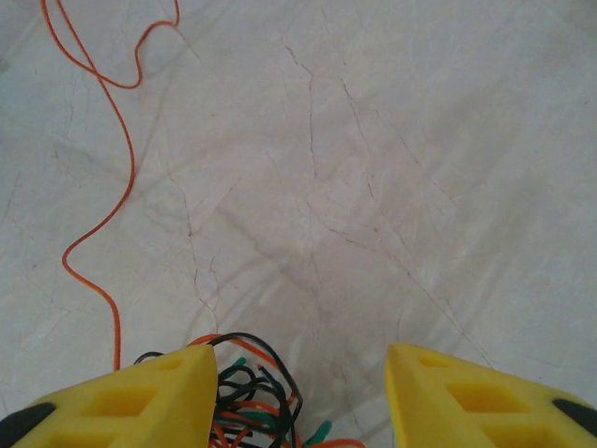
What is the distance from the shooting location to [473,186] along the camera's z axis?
15.0 centimetres

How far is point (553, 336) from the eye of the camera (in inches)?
4.95

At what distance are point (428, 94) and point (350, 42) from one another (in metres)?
0.05

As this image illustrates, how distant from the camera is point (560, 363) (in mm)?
123

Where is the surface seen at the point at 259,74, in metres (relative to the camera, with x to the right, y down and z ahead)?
(-0.021, -0.082, 0.202)

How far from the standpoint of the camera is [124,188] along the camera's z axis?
202mm

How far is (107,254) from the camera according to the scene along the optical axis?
19.0cm

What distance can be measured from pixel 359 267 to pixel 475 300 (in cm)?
4.4

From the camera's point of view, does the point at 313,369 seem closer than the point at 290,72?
Yes

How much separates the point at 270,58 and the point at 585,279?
0.579 ft

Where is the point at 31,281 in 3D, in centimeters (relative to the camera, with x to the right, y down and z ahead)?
(-14.6, 3.1, 19.8)

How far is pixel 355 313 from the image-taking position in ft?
0.48

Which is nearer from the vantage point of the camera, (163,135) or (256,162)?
(256,162)

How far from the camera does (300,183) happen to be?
0.565 feet

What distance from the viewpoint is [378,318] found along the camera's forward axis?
0.14 metres

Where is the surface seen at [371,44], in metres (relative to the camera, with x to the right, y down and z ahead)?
(0.037, -0.091, 0.188)

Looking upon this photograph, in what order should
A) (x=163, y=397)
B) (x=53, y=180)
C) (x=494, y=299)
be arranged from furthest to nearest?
1. (x=53, y=180)
2. (x=494, y=299)
3. (x=163, y=397)

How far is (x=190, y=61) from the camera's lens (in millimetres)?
221

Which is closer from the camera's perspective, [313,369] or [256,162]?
[313,369]

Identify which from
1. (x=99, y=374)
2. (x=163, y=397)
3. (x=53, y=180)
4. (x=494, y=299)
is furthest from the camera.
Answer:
(x=53, y=180)

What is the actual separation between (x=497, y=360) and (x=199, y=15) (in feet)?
0.81

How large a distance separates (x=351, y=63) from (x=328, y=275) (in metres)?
0.11

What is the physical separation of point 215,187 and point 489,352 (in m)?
0.14
